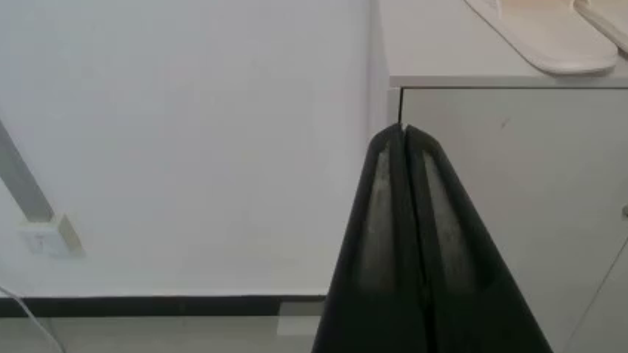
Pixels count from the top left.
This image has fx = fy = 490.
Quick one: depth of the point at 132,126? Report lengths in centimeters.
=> ~67.3 centimeters.
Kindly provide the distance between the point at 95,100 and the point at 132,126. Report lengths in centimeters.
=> ~5.5 centimeters.
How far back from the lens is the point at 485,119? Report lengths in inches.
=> ~13.2 inches.
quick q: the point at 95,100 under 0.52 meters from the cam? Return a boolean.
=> False
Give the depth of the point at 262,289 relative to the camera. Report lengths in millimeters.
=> ~906 millimeters.
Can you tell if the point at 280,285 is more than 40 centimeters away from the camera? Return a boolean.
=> True
